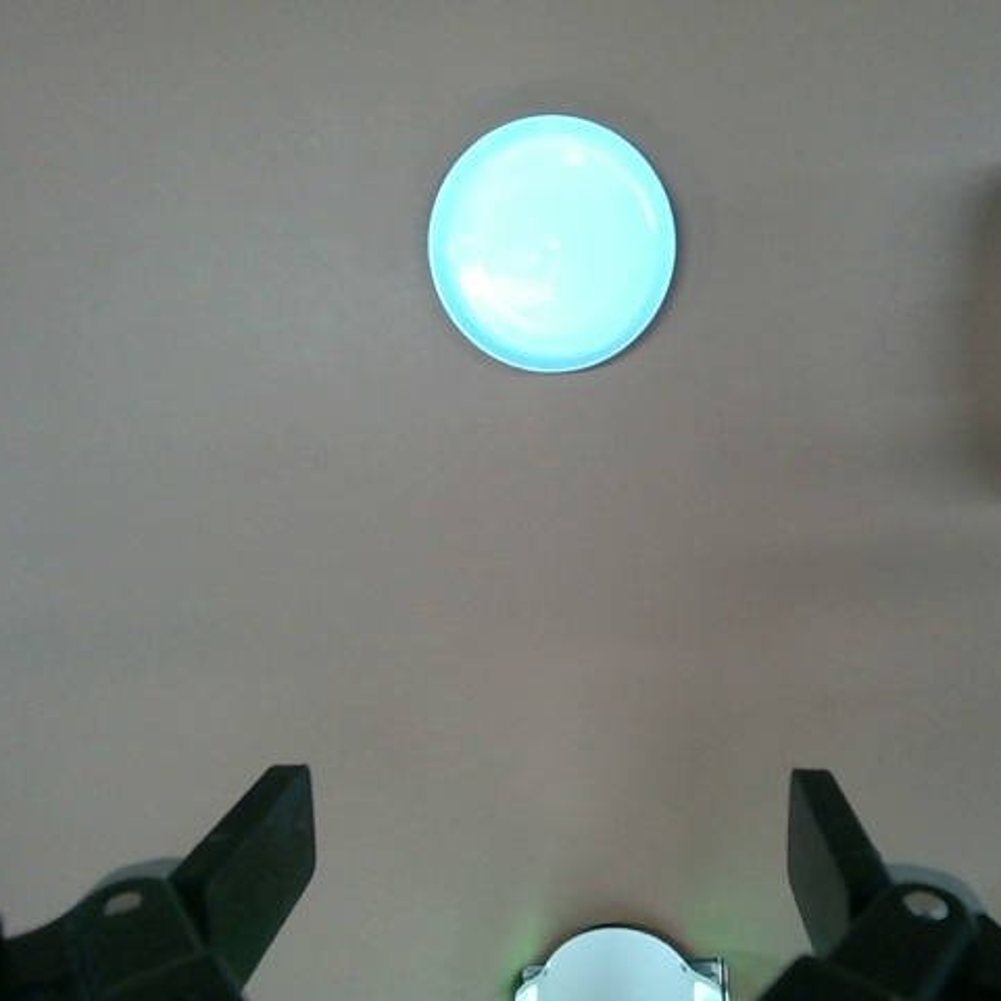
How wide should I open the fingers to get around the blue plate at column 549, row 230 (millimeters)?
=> 187 millimeters.
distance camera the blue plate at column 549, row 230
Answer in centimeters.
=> 61.4 centimeters.
